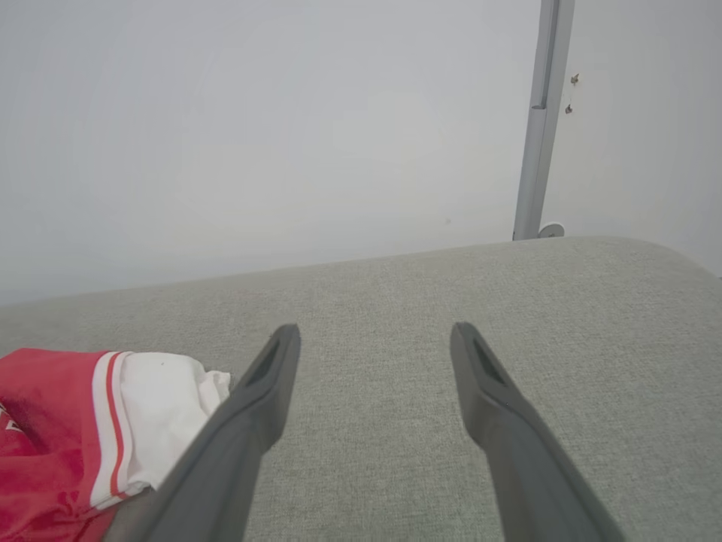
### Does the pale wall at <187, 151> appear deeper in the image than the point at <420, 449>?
yes

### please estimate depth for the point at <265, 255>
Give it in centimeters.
around 55.8 cm

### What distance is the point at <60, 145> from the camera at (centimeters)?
around 45.7 cm

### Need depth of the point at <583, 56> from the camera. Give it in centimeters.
around 48.5 cm

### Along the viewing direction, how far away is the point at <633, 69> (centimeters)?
around 49.5 cm

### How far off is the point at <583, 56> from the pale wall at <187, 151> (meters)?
around 0.536 m

